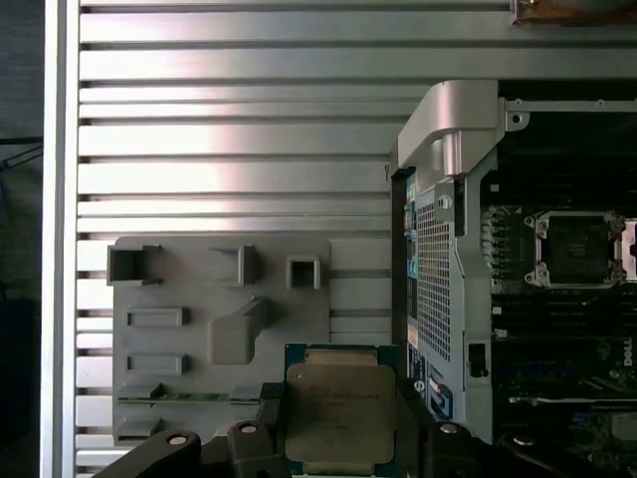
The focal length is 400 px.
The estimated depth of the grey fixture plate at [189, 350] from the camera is 0.396 m.
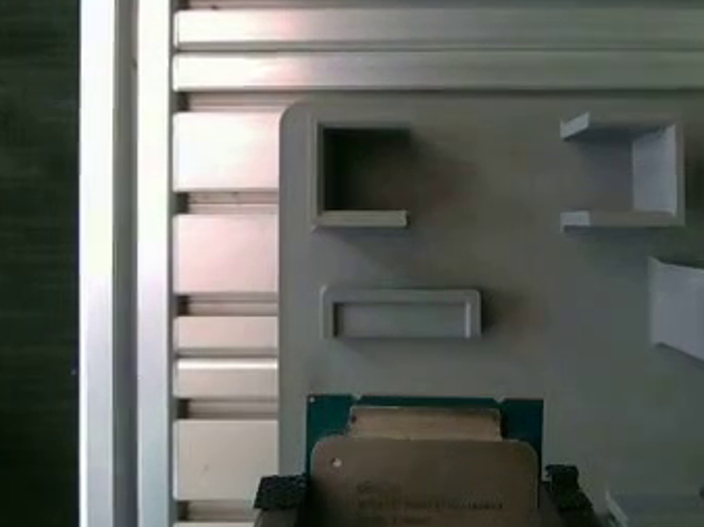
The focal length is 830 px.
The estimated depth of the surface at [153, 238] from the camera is 0.326 m.
